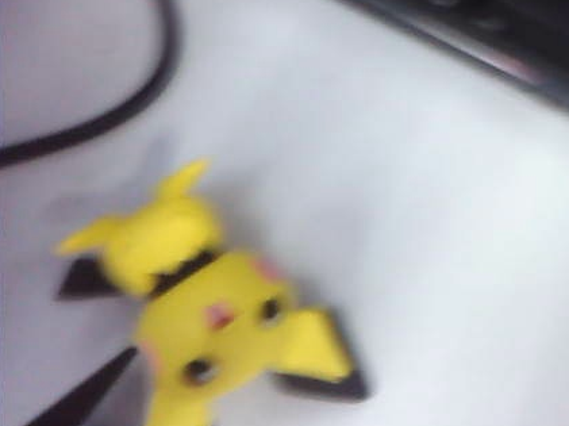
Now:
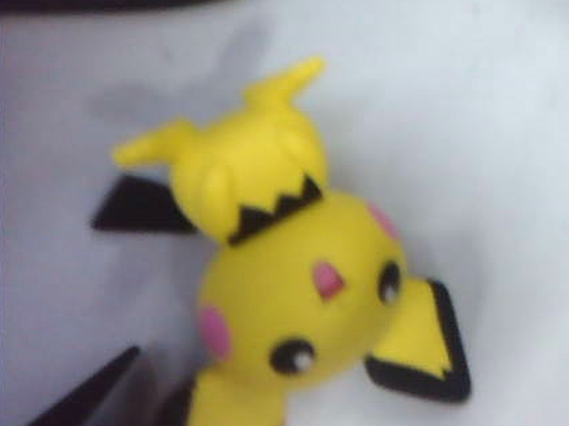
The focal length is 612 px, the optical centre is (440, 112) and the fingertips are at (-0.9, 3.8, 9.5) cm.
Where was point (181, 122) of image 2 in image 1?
[105, 218]
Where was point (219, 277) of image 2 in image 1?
[143, 323]
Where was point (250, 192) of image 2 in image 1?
[155, 262]
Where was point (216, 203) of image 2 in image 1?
[132, 273]
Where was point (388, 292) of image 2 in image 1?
[268, 319]
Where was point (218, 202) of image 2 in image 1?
[133, 272]
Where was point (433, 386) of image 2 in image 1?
[332, 389]
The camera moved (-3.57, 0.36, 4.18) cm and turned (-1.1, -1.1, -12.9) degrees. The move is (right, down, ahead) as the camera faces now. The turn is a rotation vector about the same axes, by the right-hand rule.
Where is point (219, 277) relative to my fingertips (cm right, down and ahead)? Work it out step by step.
Same point in image 1: (143, 323)
Lens distortion: small
With the camera's turn undone = (143, 323) rotated by (1.1, 1.1, 12.9) degrees = (121, 239)
Parallax in x = 121 − 219 = -98 px
Pixels from centre = 121 − 440 = -319 px
Depth = (focal length × move right − pixels from centre × move ahead) / parallax = (612 × (-3.57) − (-319) × 4.18) / (-98) = (-2184.84 − (-1333.42)) / (-98) = -851.42 / (-98) = 8.7 cm
Right of the camera = (x − centre x) × depth / focal length = (219 − 440) × 8.7 / 612 = -3.1 cm
Down from the camera = (y − centre y) × depth / focal length = (277 − 112) × 8.7 / 612 = 2.3 cm
Offset = (right, down, depth) − fingertips = (-3.1, 2.3, 8.7) − (-0.9, 3.8, 9.5) = (-2.2, -1.5, -0.8) cm
Between the fingers? maybe
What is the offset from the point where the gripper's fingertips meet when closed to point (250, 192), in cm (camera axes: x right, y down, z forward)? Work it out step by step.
Same point in image 1: (155, 262)
Lens distortion: small
With the camera's turn undone = (155, 262) rotated by (1.1, 1.1, 12.9) degrees = (145, 183)
Parallax in x = 145 − 250 = -105 px
Pixels from centre = 145 − 440 = -295 px
Depth = (focal length × move right − pixels from centre × move ahead) / parallax = (612 × (-3.57) − (-295) × 4.18) / (-105) = (-2184.84 − (-1233.1)) / (-105) = -951.74 / (-105) = 9.1 cm
Right of the camera = (x − centre x) × depth / focal length = (250 − 440) × 9.1 / 612 = -2.8 cm
Down from the camera = (y − centre y) × depth / focal length = (192 − 112) × 9.1 / 612 = 1.2 cm
Offset = (right, down, depth) − fingertips = (-2.8, 1.2, 9.1) − (-0.9, 3.8, 9.5) = (-1.9, -2.6, -0.4) cm
Between the fingers? no
